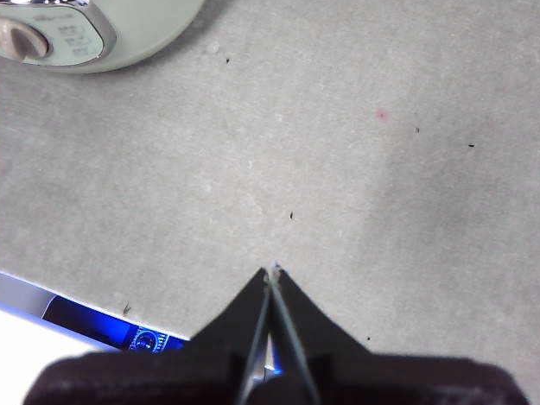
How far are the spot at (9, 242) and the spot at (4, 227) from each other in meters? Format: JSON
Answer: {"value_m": 0.014}
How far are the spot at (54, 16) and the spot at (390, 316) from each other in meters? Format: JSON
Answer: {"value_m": 0.351}
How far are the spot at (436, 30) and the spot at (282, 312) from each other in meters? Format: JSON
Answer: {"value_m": 0.402}
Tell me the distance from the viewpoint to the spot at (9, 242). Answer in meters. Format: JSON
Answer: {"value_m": 0.345}
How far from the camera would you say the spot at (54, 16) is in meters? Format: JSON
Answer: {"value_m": 0.275}
